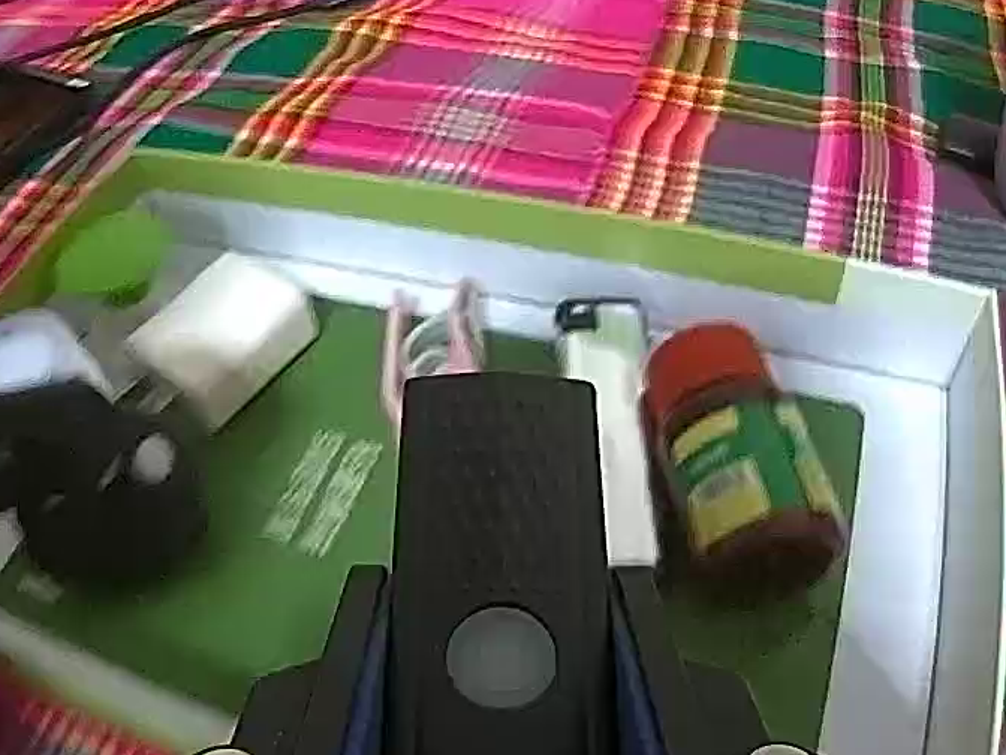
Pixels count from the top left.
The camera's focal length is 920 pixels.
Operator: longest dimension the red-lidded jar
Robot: 5.9 centimeters.
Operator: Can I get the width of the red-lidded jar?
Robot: 3.0 centimeters.
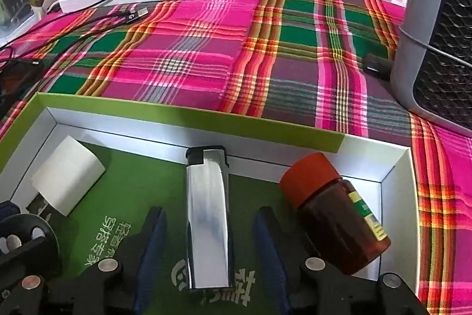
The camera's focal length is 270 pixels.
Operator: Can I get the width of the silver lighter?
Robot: 2.0 centimeters.
